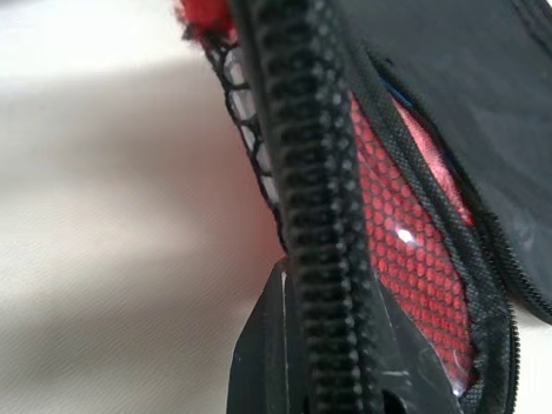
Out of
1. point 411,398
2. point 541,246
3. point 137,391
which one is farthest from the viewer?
point 541,246

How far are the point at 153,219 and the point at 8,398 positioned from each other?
0.061 meters

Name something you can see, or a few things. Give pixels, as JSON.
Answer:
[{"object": "red mesh pocket", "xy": [412, 225]}]

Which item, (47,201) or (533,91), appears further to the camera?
(533,91)

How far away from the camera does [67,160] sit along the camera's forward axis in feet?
0.477

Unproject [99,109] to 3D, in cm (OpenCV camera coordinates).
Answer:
(-5.9, -3.2, 15.5)

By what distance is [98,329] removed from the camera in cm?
12.4

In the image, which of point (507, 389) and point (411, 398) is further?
point (507, 389)

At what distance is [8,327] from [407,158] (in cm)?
11.6

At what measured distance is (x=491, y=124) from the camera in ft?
0.683

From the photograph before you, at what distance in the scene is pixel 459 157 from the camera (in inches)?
6.68

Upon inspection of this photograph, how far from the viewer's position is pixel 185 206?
149 millimetres

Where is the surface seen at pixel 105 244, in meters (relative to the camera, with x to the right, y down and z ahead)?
(-0.050, 0.011, 0.137)

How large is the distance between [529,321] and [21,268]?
0.579 feet

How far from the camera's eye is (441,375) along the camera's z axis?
6.7 cm

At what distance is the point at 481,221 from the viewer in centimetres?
16.2

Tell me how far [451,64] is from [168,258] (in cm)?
16.0

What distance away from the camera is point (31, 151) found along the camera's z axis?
0.468 feet
